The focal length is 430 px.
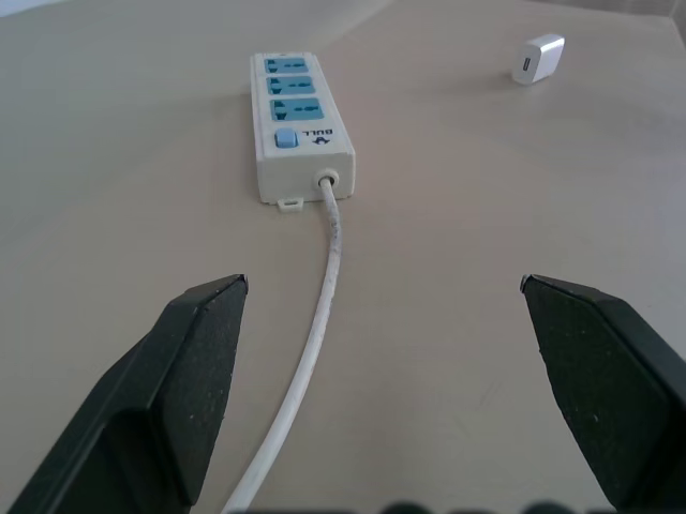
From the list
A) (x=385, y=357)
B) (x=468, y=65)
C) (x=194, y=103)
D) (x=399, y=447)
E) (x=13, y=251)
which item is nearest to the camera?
(x=399, y=447)

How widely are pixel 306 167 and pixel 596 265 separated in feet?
0.53

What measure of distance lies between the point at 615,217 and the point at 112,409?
0.28 metres

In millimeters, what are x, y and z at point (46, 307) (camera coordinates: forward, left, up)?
(186, 132, -22)

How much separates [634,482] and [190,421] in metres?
0.07

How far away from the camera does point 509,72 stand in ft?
1.35

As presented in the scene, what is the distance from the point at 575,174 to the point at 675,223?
0.214 ft

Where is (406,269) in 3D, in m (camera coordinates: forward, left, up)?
(0.212, -0.032, -0.005)

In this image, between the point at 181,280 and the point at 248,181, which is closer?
the point at 181,280

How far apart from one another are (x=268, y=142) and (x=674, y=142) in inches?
12.23

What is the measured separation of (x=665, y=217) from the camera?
254mm

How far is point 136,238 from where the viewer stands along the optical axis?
22.1cm

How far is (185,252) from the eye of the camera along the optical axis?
21.5 cm

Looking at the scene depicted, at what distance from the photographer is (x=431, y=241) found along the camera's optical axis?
228 mm

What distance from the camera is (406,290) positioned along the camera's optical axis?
20.2 centimetres

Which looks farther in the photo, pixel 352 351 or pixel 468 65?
pixel 468 65

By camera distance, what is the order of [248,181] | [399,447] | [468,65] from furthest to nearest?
[468,65] > [248,181] > [399,447]

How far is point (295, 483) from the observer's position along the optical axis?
0.14 meters

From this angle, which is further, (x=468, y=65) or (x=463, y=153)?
(x=468, y=65)

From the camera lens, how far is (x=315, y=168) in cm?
23.3

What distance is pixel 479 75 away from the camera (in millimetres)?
401

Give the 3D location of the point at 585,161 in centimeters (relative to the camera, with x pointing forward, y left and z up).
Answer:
(29.6, -17.2, 6.9)

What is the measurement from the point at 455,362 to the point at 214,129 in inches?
9.28
